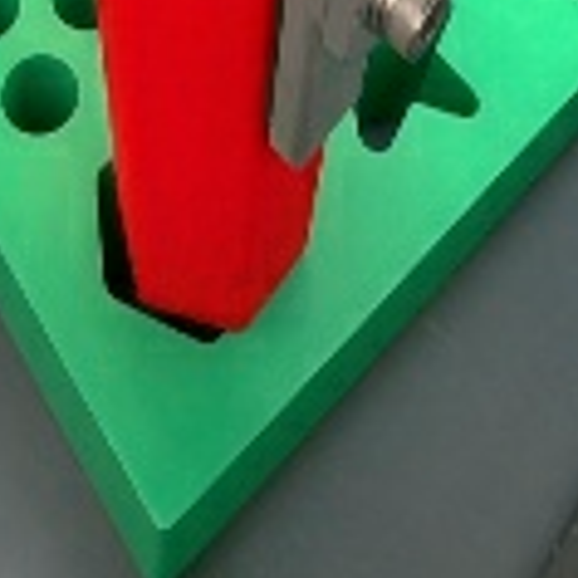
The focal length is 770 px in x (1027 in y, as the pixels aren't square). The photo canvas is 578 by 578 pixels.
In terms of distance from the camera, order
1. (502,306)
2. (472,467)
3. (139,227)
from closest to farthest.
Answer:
(139,227) → (472,467) → (502,306)

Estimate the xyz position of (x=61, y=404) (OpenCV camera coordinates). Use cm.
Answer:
(-6.2, 2.4, 20.6)

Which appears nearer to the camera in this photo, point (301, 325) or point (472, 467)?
point (301, 325)

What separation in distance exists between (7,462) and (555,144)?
0.193 meters

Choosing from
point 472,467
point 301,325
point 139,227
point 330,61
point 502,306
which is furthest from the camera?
point 502,306

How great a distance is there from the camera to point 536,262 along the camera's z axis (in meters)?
0.275

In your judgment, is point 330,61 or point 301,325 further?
point 301,325

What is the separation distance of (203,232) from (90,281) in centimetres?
3.8

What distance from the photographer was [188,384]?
0.602 feet

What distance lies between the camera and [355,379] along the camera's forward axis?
0.237 metres

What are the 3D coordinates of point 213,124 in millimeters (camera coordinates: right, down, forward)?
(-14, -23, 143)

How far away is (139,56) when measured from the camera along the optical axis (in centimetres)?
13.3

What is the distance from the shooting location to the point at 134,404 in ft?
0.589

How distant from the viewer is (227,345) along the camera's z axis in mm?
189

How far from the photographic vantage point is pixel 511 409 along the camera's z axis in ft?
0.832

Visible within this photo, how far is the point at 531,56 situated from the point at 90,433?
6.13 inches

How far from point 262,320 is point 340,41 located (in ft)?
0.274

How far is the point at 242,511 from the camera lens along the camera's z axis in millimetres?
226

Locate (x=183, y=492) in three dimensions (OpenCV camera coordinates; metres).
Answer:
(-0.024, 0.034, 0.175)

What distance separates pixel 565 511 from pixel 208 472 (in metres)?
0.121

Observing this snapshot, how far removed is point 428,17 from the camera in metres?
0.110

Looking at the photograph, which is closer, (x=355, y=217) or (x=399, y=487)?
(x=355, y=217)

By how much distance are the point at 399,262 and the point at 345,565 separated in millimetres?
67
